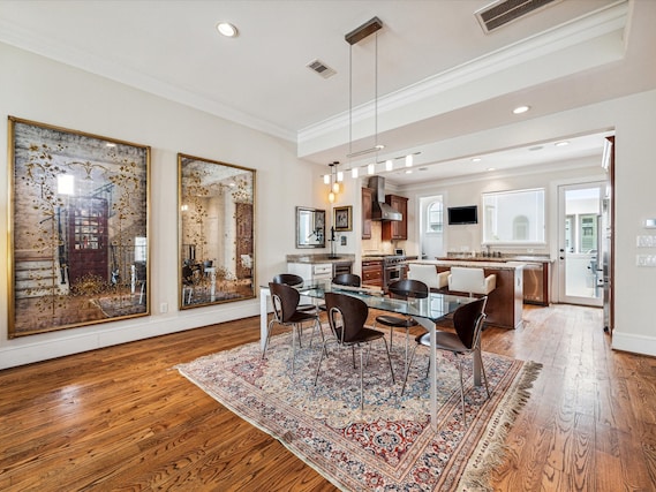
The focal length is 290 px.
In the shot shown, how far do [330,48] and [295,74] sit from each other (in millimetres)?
584

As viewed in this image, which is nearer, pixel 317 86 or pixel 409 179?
pixel 317 86

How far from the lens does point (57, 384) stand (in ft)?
8.01

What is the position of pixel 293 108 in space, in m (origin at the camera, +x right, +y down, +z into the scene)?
(-0.50, -1.96, 4.20)

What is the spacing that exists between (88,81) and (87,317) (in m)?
2.52

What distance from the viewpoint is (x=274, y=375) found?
262cm

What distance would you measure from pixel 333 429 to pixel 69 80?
4.10 meters

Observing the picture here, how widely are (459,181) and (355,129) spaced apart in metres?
4.01

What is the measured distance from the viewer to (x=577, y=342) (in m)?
3.53

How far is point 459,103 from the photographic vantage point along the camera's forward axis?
3.27m

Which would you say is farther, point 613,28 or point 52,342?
point 52,342

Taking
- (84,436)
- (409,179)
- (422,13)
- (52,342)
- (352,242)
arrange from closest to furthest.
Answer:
(84,436) → (422,13) → (52,342) → (352,242) → (409,179)

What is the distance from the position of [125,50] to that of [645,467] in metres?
5.05

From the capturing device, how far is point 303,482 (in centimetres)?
147

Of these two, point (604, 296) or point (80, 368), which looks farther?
point (604, 296)

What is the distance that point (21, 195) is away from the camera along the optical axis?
273 cm

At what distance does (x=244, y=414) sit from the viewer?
2.05 m

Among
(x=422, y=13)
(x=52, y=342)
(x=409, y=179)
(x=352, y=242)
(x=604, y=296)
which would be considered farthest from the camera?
(x=409, y=179)

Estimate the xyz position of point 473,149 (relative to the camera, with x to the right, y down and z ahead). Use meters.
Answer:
(1.98, -1.32, 4.04)

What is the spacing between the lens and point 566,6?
93.6 inches

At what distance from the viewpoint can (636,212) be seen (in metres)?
3.10

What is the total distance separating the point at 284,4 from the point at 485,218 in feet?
20.3

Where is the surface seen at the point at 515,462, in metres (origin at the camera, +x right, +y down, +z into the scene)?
(1.01, 1.17, 1.60)
